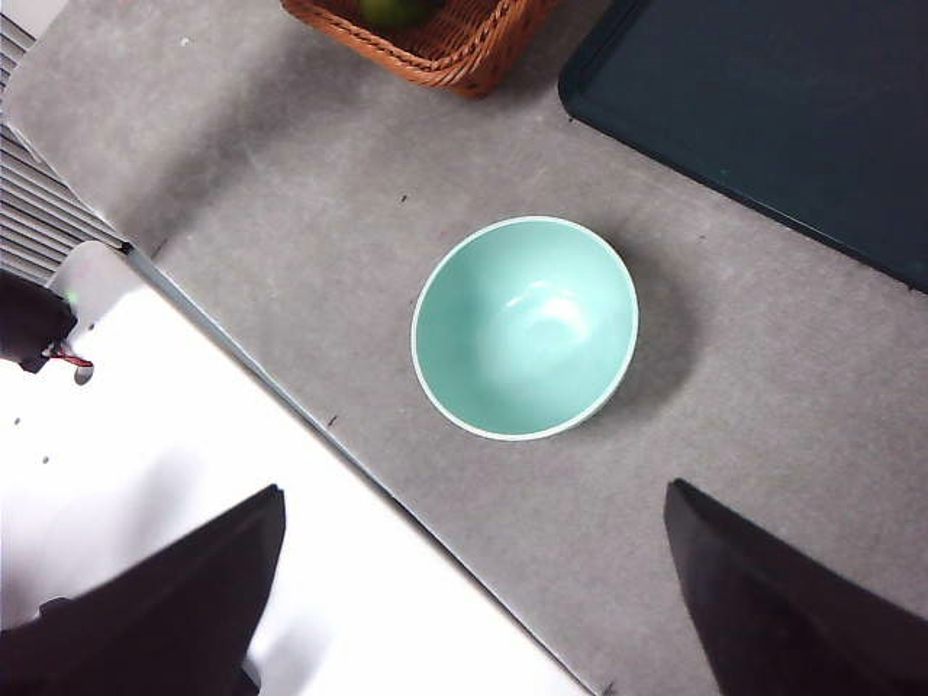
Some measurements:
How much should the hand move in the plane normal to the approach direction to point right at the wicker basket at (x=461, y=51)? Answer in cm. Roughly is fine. Shift 1 centimetre to the left and 9 centimetres up.
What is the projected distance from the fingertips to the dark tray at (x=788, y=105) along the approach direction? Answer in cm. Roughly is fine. 29 centimetres or so.
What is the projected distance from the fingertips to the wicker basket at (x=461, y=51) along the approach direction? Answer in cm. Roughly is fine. 32 centimetres or so.
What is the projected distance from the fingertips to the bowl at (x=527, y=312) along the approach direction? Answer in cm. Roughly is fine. 27 centimetres or so.
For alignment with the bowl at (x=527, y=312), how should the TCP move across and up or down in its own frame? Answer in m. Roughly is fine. To center the bowl at (x=527, y=312) on the tool axis, the gripper moves 0.03 metres to the right and 0.05 metres down.
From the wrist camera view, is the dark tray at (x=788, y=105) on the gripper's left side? No.
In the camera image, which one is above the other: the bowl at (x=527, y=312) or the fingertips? The bowl at (x=527, y=312) appears above the fingertips in the camera image.
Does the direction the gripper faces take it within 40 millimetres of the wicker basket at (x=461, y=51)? No.
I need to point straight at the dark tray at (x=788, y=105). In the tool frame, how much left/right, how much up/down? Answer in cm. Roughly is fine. The alignment correction needed for the dark tray at (x=788, y=105) in the gripper's own frame is 18 centimetres to the right and 6 centimetres up.
